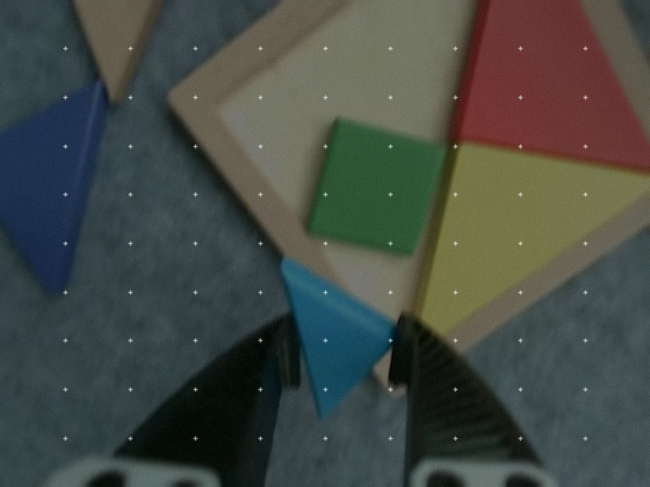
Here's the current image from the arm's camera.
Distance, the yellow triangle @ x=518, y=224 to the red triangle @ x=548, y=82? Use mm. Around 43 mm.
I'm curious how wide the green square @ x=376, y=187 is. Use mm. Around 35 mm.
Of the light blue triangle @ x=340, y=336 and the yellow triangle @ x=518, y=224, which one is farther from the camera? The yellow triangle.
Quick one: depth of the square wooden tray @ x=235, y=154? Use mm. Around 136 mm.
